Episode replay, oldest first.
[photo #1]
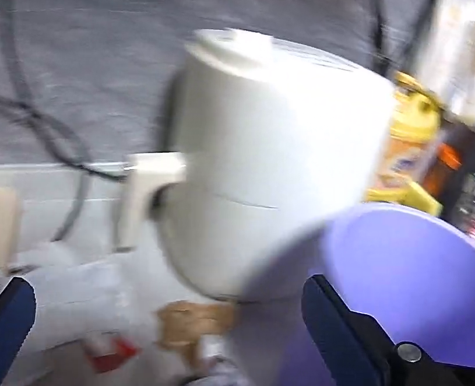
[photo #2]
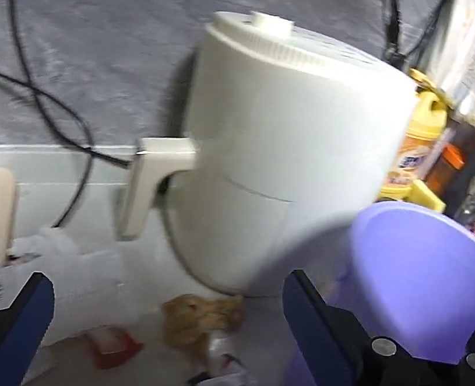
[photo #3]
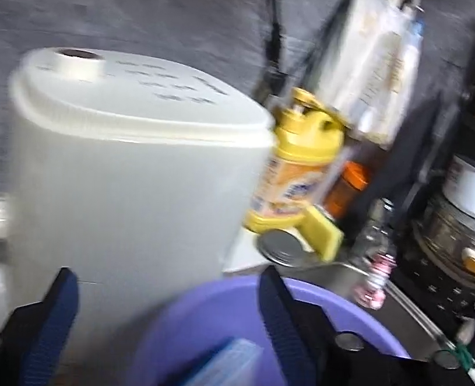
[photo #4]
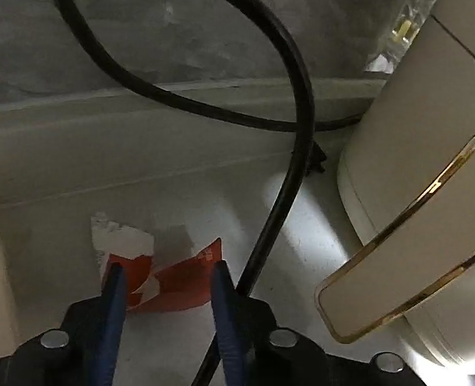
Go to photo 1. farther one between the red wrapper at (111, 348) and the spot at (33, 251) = spot at (33, 251)
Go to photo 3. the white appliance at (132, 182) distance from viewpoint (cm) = 20.4
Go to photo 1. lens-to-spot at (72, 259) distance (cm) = 34.8
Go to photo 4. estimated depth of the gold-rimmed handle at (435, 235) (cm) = 11.5
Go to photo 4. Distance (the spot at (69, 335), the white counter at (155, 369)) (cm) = 7.0
